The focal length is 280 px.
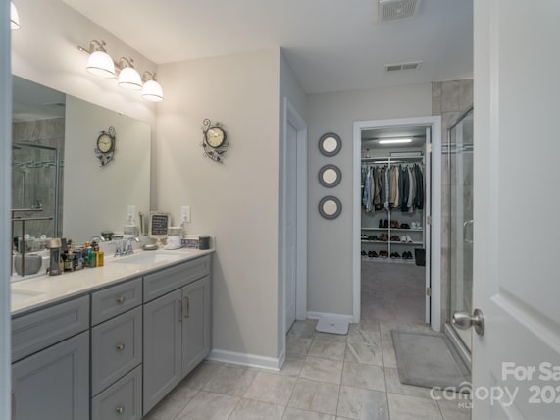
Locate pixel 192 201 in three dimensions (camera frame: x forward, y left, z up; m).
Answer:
(2.45, 0.75, 0.07)

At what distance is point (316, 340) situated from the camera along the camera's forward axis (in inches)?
107

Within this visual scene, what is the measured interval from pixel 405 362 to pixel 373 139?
420 cm

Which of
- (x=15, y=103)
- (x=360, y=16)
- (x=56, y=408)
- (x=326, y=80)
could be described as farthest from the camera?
(x=326, y=80)

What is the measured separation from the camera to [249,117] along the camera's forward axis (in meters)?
2.29

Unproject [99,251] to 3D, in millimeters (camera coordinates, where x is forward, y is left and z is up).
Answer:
(1907, 1201, -278)

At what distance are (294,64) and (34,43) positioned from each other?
1.83 m

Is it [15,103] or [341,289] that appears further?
[341,289]

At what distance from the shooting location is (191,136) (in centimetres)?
244

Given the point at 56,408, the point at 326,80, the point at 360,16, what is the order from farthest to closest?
the point at 326,80, the point at 360,16, the point at 56,408

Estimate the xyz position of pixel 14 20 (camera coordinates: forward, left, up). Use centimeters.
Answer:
(143, 131, 94)

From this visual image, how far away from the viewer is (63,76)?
1.80 metres

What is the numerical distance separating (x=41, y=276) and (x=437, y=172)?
10.9 ft

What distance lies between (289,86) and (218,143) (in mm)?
870

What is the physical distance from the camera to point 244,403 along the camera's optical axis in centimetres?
184

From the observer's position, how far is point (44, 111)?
170 cm

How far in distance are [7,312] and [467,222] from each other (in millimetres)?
2875

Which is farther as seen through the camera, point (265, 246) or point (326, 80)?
point (326, 80)

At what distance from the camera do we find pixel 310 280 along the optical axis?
3267 millimetres

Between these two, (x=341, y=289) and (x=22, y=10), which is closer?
(x=22, y=10)

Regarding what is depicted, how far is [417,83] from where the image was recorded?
2.92 metres

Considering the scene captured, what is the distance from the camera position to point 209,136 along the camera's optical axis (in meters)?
2.38

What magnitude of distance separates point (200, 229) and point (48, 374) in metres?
1.39
